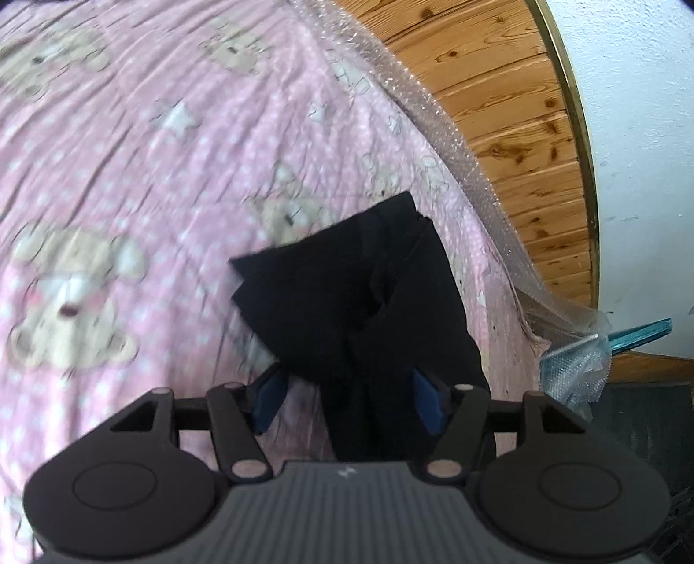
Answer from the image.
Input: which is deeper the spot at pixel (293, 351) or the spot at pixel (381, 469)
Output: the spot at pixel (293, 351)
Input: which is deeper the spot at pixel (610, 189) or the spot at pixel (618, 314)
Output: the spot at pixel (618, 314)
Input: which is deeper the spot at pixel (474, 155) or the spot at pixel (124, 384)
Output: the spot at pixel (474, 155)
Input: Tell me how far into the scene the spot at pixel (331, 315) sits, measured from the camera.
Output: 17.6 cm
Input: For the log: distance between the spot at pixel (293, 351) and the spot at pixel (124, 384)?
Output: 8.2 cm
